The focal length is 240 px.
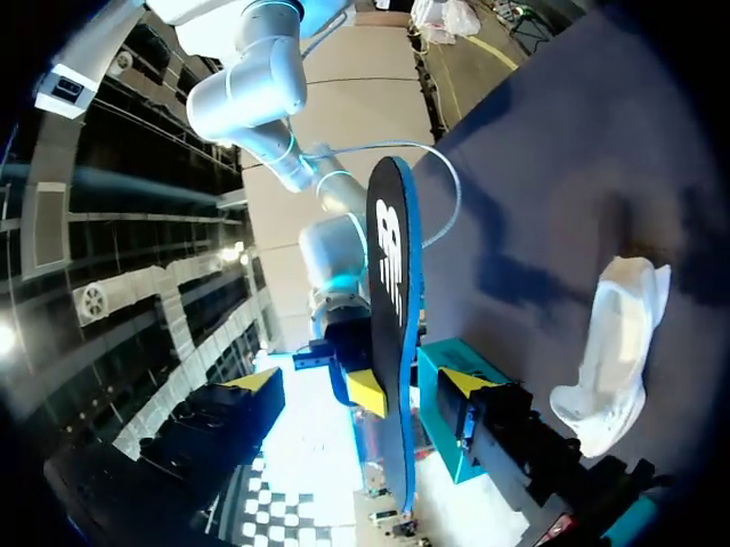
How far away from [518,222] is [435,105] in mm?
2251

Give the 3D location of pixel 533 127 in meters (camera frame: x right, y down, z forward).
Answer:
(0.292, -0.261, 0.273)

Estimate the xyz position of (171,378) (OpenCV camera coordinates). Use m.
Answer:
(-3.745, 1.958, 3.313)

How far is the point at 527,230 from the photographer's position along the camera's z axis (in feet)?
1.210

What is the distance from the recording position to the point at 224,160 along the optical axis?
6325 mm

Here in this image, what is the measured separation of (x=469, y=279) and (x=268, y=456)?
1581 mm

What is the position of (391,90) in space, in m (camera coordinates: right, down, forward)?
(0.285, -1.856, 1.828)

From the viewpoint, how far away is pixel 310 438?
1292 millimetres

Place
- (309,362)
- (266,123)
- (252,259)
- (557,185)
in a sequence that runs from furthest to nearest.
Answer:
(252,259)
(266,123)
(557,185)
(309,362)

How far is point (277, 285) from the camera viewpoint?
229.8 centimetres

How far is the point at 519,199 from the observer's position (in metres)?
0.374

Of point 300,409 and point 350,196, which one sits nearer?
point 350,196

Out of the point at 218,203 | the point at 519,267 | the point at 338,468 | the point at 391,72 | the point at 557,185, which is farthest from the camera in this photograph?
the point at 218,203

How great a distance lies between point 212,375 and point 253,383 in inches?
270.60

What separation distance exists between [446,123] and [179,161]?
20.352ft

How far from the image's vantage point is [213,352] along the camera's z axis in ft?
16.856

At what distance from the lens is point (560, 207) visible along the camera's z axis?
0.274 meters

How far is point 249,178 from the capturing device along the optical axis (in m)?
1.805

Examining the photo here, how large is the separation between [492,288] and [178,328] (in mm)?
5591

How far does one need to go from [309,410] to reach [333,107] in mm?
2492

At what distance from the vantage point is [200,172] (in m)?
5.263

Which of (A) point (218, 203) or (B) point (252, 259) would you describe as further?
(B) point (252, 259)

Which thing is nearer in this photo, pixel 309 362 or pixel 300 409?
pixel 309 362
